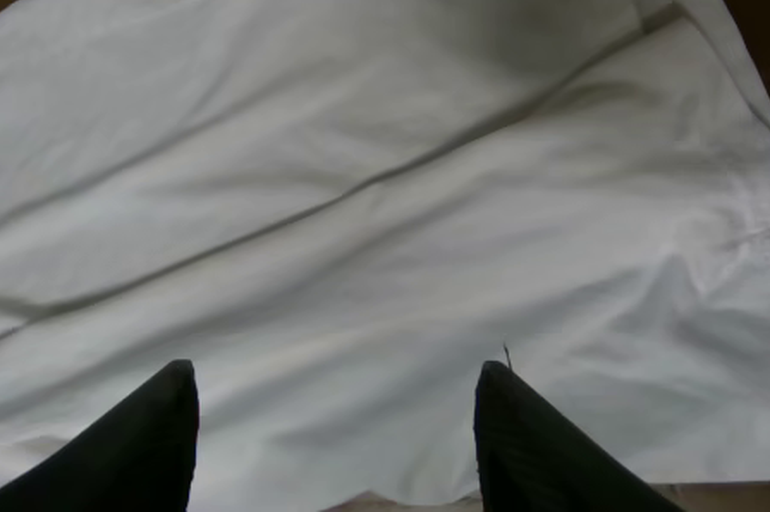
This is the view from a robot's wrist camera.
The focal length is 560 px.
Is the white fabric @ column 320, row 157 at a distance of less than 30 cm from the tips of the gripper fingers?
yes
